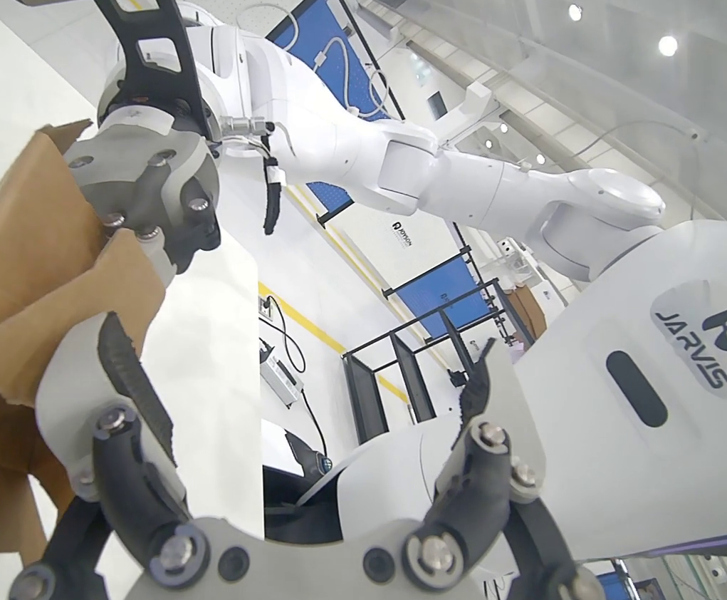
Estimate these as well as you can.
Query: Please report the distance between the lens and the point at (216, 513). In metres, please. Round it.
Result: Approx. 0.32 metres.
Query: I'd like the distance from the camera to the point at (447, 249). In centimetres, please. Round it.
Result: Approx. 417 centimetres.
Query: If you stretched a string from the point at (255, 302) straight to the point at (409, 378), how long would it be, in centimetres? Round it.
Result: Approx. 159 centimetres.
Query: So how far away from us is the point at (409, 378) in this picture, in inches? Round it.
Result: Approx. 82 inches.
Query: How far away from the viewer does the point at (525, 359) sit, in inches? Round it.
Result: Approx. 17 inches.
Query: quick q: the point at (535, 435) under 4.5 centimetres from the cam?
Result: No.
